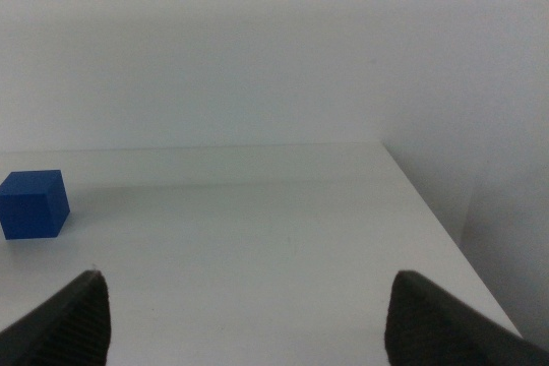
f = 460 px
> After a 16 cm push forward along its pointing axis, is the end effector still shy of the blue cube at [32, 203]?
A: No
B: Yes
B
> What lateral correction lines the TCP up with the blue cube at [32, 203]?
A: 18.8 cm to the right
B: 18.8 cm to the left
B
